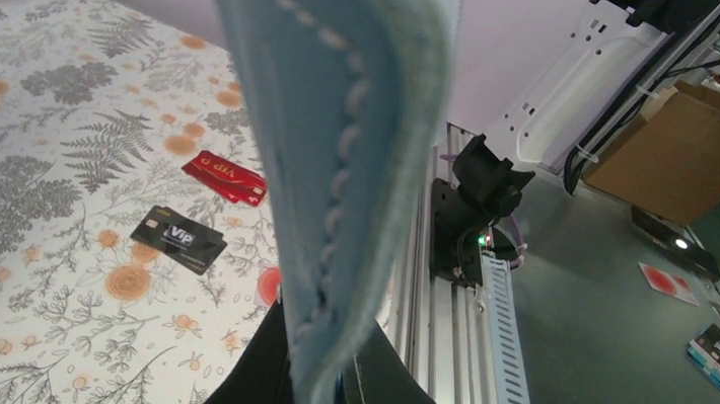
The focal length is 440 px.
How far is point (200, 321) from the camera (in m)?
0.41
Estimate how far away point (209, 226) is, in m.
0.50
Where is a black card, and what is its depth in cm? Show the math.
Position in the image: (190, 242)
Edges: (145, 218), (216, 257)
Apparent span = √((216 - 145)² + (257 - 218)²) = 81 px
Actual span ≈ 8.9 cm
Depth = focal length · actual span / apparent span = 440 · 8.9 / 81 = 48.3 cm
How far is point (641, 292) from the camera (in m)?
0.68
